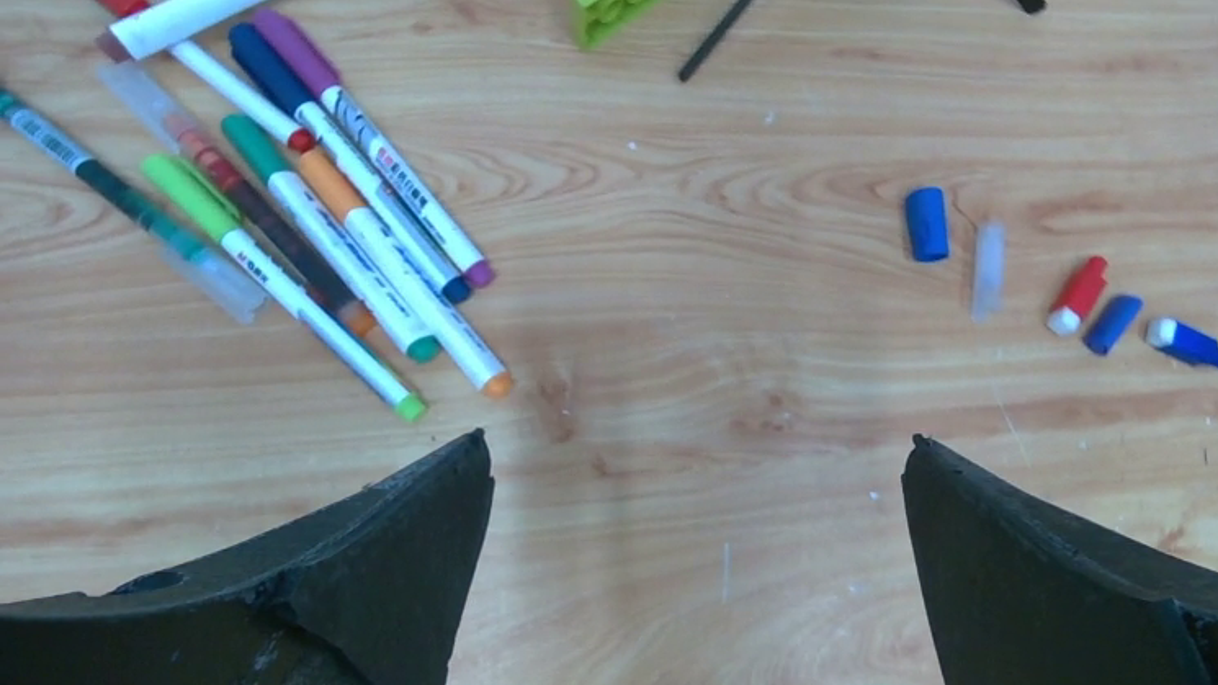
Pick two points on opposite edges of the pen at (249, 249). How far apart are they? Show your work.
Actual span ≈ 14.0 cm
Opposite edges: (154, 155), (417, 417)
Span in the image = √((417 − 154)² + (417 − 155)²) = 371 px
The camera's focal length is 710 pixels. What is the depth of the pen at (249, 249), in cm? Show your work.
Distance = focal length × actual span ÷ span in the image = 710 × 14.0 ÷ 371 = 26.8 cm
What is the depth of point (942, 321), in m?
0.319
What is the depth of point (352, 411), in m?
0.273
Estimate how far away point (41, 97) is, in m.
0.273
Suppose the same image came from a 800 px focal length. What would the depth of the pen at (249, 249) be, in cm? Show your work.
Distance = focal length × actual span ÷ span in the image = 800 × 14.0 ÷ 371 = 30.2 cm
